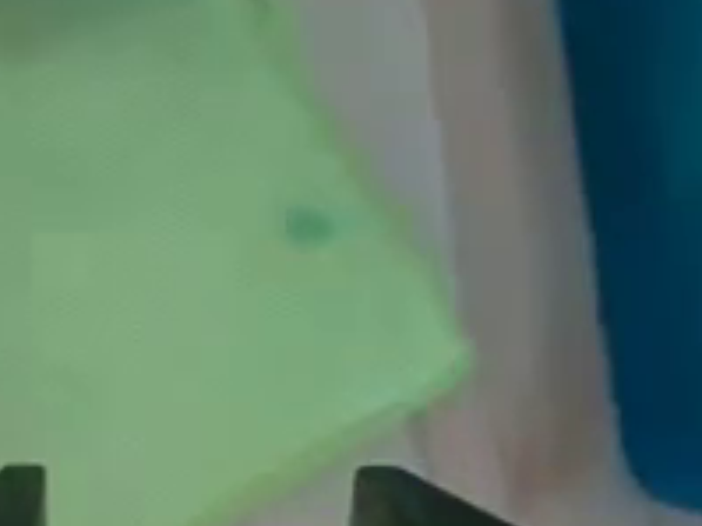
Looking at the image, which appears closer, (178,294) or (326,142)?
(178,294)

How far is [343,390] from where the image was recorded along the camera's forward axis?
298mm

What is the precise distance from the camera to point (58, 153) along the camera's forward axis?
26.9cm

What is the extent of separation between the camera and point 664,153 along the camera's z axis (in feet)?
1.03

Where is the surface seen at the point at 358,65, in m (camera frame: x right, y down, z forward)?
(0.000, -0.052, 0.314)

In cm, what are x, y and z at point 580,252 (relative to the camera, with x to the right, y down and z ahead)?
(6.1, -0.3, 34.2)

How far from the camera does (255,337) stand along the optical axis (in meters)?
0.29

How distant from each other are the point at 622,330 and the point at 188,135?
0.435 ft

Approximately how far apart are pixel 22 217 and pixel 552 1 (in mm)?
170

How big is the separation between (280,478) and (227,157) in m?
0.08

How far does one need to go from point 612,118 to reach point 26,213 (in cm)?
16.1

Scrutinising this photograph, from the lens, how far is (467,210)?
0.33 metres

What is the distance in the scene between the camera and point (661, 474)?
1.074 ft

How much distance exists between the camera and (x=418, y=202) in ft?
1.04

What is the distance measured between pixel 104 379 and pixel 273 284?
2.02 inches

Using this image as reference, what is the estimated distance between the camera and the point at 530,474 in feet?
1.06

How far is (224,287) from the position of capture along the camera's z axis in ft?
0.94

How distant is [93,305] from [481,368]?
0.11 m

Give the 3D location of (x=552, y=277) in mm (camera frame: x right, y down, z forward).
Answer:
(53, 4, 336)

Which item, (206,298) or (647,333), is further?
(647,333)
